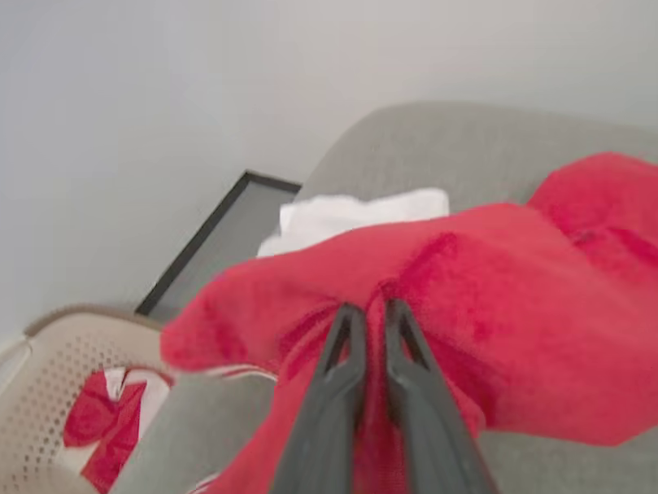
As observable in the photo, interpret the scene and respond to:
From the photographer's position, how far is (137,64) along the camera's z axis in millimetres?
573

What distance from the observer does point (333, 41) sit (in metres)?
0.531

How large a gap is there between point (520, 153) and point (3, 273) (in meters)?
0.559

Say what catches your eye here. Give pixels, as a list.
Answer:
- red garment (589,295)

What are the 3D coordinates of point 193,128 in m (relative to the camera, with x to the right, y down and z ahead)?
(-0.217, -0.192, 0.692)

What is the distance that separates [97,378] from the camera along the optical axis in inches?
23.38

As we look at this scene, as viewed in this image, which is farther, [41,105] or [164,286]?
[164,286]

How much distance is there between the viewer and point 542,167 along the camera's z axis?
0.279m

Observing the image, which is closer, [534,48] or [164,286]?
[534,48]

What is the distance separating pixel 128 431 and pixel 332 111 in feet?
1.768

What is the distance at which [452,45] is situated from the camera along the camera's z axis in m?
0.454

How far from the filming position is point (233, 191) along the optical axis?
83.3cm

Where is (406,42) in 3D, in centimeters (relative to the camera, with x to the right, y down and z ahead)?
(9.2, -24.1, 48.0)

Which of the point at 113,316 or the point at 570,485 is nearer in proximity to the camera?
the point at 570,485

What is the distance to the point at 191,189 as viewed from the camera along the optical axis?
72.4 cm

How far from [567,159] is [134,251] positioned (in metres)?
0.604

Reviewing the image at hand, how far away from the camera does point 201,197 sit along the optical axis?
75.1cm

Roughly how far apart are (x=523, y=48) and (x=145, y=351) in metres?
0.596
